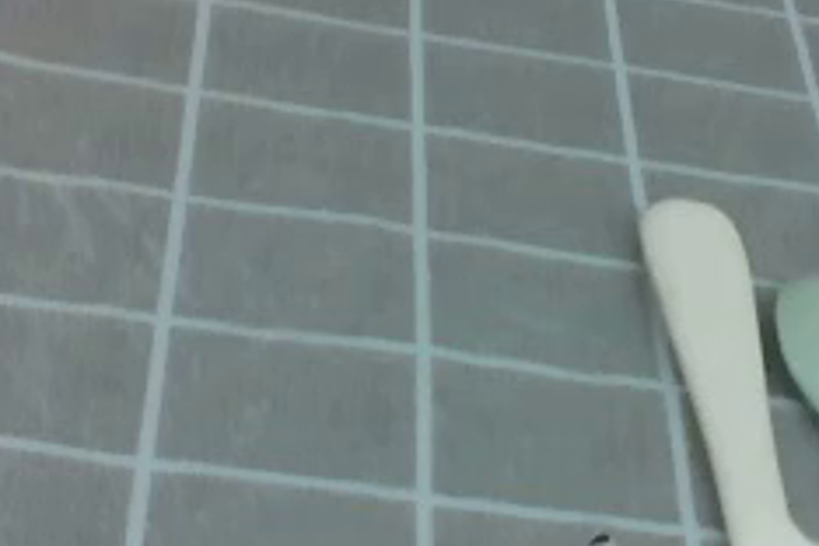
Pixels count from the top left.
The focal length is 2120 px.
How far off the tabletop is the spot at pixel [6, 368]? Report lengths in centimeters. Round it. 0 centimeters
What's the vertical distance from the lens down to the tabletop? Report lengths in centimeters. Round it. 26 centimeters
